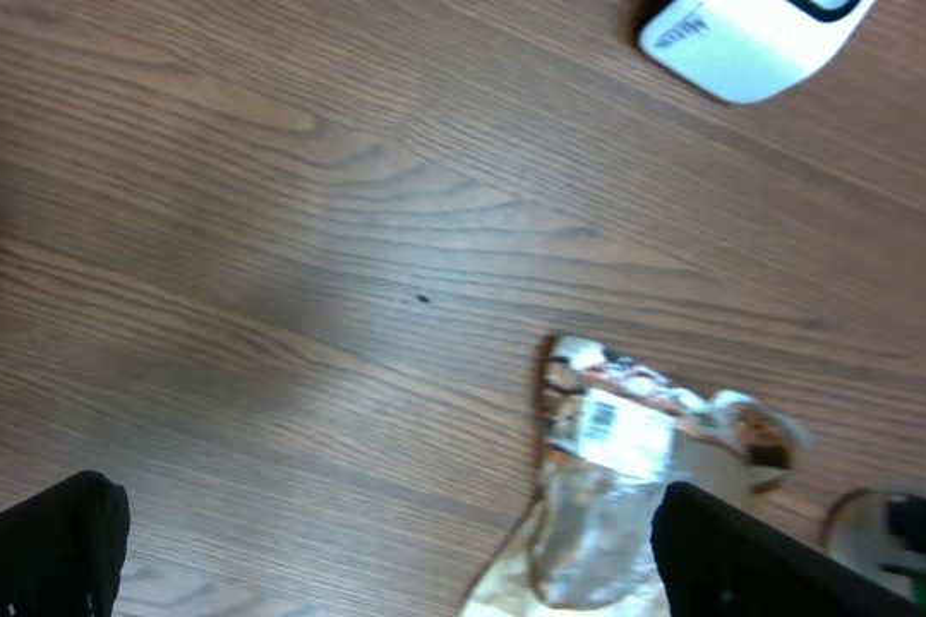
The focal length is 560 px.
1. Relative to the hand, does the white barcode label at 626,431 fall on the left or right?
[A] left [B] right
B
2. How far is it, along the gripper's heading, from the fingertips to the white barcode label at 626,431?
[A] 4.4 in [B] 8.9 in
B
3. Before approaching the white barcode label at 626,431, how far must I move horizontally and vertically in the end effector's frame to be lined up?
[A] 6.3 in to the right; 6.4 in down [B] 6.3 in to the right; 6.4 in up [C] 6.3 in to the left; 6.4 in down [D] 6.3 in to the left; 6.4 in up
A
